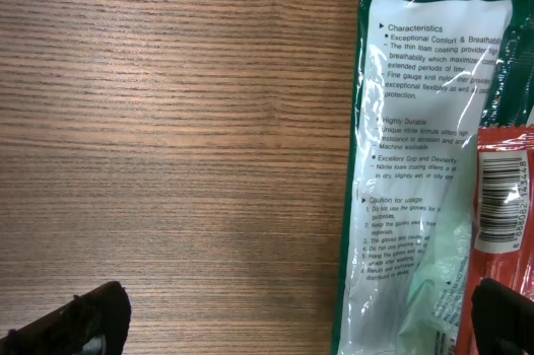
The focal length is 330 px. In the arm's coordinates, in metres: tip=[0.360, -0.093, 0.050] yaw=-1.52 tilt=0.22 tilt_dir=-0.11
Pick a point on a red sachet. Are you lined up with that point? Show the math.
Red sachet: pixel (518, 151)
Going straight down, the gripper lands at: (294, 227)
Error right in the image: about 0.065 m
Error up in the image: about 0.042 m
Image right, in the arm's axes = (cos(yaw), sin(yaw)) = (cos(-1.52), sin(-1.52)) = (0.051, -0.999)
Image up, in the arm's axes = (-sin(yaw), cos(yaw)) = (0.999, 0.051)
Move = error right * image right + error up * image up = 0.065 * (0.051, -0.999) + 0.042 * (0.999, 0.051) = (0.045, -0.063) m
New position = tip + move = (0.360, -0.093) + (0.045, -0.063) = (0.405, -0.156) m
Length of the move = sqrt(0.045^2 + (-0.063)^2) = 0.077 m
Lined up (within 0.02 m)? 0.077 >= 0.02, so no
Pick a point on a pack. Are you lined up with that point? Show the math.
Pack: pixel (429, 41)
Going straight down, the gripper lands at: (294, 227)
Error right in the image: about 0.050 m
Error up in the image: about 0.079 m
Image right, in the arm's axes = (cos(yaw), sin(yaw)) = (cos(-1.52), sin(-1.52)) = (0.051, -0.999)
Image up, in the arm's axes = (-sin(yaw), cos(yaw)) = (0.999, 0.051)
Move = error right * image right + error up * image up = 0.050 * (0.051, -0.999) + 0.079 * (0.999, 0.051) = (0.081, -0.046) m
New position = tip + move = (0.360, -0.093) + (0.081, -0.046) = (0.441, -0.139) m
Length of the move = sqrt(0.081^2 + (-0.046)^2) = 0.093 m
Lined up (within 0.02 m)? 0.093 >= 0.02, so no
